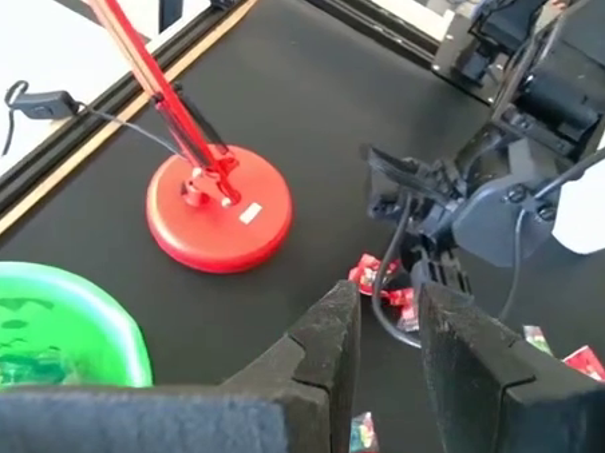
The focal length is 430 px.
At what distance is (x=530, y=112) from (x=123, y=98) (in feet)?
1.409

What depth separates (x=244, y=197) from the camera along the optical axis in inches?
18.39

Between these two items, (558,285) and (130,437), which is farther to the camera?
(558,285)

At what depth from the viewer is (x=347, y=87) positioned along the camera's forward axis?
63.7 cm

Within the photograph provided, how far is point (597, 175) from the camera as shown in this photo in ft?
1.713

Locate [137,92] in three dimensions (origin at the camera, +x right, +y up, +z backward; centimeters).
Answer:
(-19.2, 15.7, -53.3)

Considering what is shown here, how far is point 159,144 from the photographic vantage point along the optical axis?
509 millimetres

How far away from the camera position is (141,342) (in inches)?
10.57

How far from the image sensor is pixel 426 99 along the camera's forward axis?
2.197 ft

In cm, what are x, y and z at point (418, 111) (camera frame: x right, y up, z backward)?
(17.9, 17.7, -65.1)

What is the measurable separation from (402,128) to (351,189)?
15.0cm

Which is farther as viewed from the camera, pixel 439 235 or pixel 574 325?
pixel 574 325

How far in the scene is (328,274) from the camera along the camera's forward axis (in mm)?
479

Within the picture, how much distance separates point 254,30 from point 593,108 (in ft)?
1.646

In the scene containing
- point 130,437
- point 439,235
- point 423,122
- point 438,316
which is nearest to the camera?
point 130,437

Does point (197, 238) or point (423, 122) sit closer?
point (197, 238)

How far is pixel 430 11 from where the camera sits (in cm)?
80.0

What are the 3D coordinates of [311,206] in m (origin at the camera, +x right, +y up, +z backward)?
(0.012, 0.024, -0.517)

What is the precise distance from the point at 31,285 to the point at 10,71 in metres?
1.584

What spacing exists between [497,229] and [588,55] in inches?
5.50

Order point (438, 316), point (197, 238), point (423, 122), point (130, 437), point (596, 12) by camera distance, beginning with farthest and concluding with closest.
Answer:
point (423, 122) > point (197, 238) > point (596, 12) > point (438, 316) > point (130, 437)

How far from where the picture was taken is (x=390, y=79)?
0.671m

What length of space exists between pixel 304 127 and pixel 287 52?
0.467 ft
